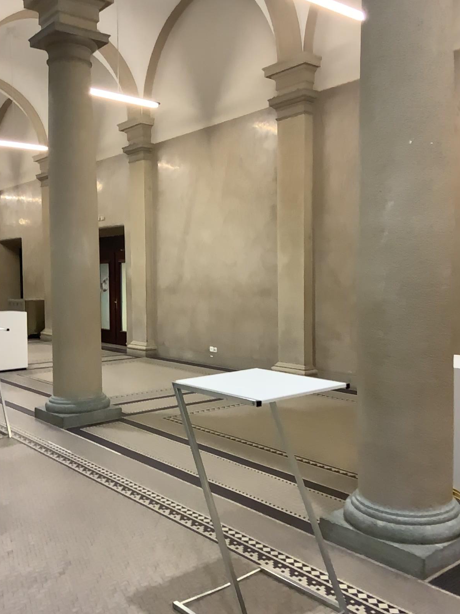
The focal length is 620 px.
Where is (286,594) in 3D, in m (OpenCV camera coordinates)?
(0.28, 1.41, 3.05)

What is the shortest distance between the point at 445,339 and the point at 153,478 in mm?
2497

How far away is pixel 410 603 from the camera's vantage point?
119 inches

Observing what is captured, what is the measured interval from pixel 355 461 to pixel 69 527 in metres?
1.84

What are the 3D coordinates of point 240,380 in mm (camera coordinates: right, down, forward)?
(49, 352, 2969)

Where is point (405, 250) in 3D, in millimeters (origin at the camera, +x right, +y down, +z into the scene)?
(960, -312, 3401)

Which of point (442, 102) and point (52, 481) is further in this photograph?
point (52, 481)

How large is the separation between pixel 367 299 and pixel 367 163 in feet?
2.57

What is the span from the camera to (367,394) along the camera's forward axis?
11.9 ft

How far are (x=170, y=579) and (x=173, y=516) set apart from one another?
0.85 m

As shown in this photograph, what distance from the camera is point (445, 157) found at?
3.45 metres

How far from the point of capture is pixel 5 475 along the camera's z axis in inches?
189

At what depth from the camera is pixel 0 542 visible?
3.67 m

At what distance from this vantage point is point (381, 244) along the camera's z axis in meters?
3.47

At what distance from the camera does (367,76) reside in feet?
11.5

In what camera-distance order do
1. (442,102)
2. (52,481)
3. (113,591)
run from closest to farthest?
(113,591), (442,102), (52,481)

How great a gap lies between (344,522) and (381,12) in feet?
9.59

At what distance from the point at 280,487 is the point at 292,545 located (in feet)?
3.10

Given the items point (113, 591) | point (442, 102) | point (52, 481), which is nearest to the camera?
point (113, 591)

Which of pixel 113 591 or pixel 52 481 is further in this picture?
pixel 52 481

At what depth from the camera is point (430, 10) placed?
334cm

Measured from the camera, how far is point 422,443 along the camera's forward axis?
348 centimetres
